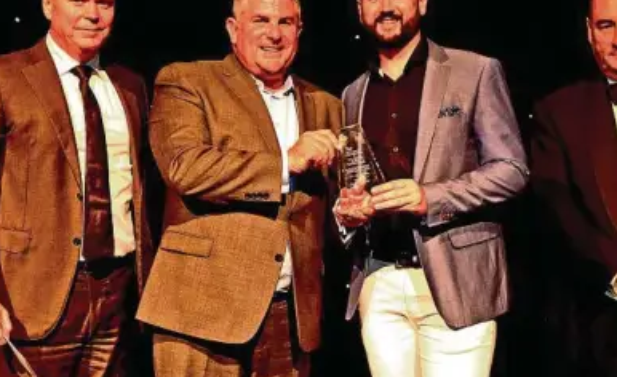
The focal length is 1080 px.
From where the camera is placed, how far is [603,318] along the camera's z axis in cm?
314

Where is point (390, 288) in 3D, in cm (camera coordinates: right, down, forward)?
(23, 28, 302)

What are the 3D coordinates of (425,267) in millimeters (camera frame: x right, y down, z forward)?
(320, 216, 2950)

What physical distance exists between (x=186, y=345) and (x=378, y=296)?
1.80 ft

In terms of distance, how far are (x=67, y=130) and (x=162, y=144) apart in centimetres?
27

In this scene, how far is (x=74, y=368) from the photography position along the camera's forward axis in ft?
10.1

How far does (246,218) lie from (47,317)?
2.03 ft

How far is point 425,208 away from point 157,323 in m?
0.79

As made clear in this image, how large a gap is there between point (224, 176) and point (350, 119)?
0.49 metres

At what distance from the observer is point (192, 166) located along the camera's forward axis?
2.92m

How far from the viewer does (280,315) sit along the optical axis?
3.04m

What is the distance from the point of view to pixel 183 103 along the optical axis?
303 cm

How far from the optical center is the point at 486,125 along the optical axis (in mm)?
3036

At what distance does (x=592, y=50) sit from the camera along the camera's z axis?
347 cm

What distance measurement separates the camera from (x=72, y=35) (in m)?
3.11

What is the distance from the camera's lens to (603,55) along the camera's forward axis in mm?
3151

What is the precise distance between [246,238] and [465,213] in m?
0.61

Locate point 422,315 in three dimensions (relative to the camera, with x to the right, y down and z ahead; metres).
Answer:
(0.31, 0.35, 2.98)
